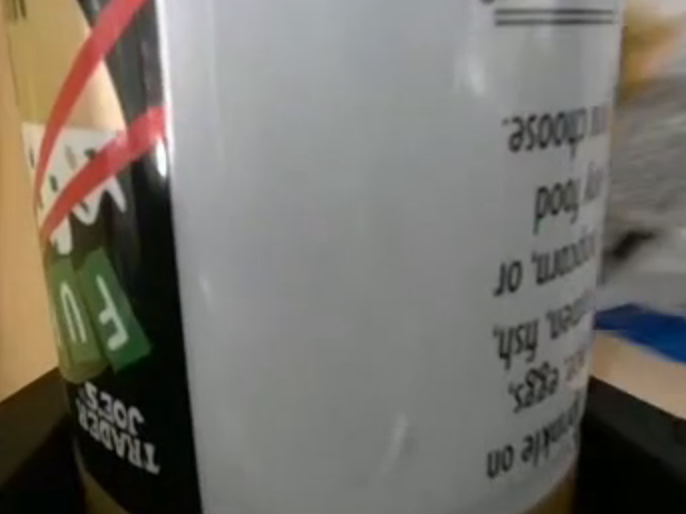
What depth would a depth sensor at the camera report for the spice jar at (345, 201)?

around 2.0in

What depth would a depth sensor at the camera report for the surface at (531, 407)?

around 2.5in

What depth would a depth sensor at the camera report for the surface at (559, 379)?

around 2.6in

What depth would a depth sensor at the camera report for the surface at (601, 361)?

around 5.9in

